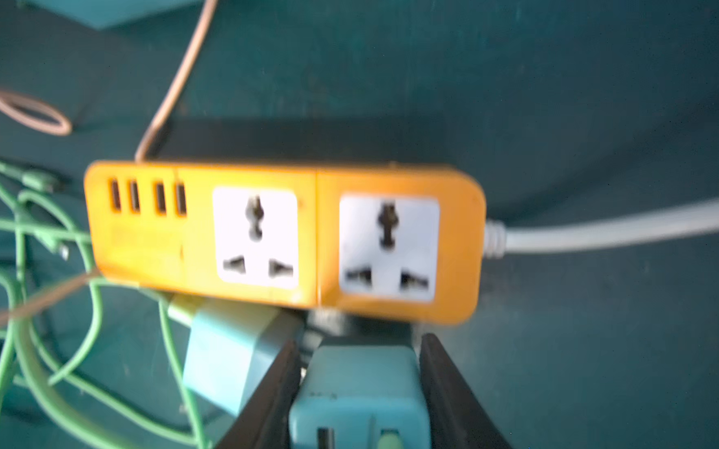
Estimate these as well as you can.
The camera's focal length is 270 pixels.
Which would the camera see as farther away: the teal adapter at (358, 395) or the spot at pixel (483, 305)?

Farther: the spot at pixel (483, 305)

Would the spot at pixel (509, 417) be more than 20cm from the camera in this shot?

no

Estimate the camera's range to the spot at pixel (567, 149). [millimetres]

Around 110mm.

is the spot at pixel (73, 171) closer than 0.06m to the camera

no

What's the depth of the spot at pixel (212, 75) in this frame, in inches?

Close to 5in.

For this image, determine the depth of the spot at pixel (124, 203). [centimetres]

The camera is 11cm from the spot at pixel (124, 203).

